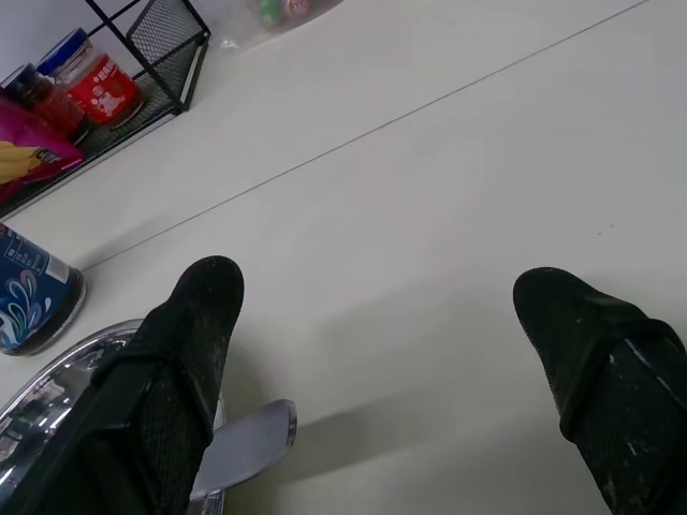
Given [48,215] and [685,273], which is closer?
[685,273]

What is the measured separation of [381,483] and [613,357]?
0.068 metres

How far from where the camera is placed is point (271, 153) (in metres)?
0.252

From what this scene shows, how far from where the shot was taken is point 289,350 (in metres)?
0.150

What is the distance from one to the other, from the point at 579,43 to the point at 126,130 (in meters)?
0.394

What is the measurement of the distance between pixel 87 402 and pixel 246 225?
0.163 m

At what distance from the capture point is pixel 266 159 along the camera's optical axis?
0.821ft

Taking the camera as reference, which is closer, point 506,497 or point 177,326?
point 177,326

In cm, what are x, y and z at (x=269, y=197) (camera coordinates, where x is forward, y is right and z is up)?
(22.3, -3.6, 3.2)

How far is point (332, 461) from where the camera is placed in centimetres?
11.8

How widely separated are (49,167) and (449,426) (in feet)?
1.539

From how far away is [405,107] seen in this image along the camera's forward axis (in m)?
0.215

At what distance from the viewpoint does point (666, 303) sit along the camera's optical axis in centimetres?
10.5

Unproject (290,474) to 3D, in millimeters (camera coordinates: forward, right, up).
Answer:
(121, -14, -63)

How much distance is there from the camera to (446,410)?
0.369 feet

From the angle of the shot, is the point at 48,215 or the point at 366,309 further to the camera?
the point at 48,215

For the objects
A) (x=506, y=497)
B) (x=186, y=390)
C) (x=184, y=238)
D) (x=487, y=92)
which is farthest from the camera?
(x=184, y=238)

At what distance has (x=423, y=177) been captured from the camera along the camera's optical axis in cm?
17.6

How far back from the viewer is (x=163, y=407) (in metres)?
0.063

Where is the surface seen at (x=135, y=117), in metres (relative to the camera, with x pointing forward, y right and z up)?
(0.428, -0.206, 0.143)

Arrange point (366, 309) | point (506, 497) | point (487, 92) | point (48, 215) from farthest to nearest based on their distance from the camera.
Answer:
1. point (48, 215)
2. point (487, 92)
3. point (366, 309)
4. point (506, 497)

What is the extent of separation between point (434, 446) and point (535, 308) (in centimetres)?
4.5

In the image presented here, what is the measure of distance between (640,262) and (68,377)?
213 mm
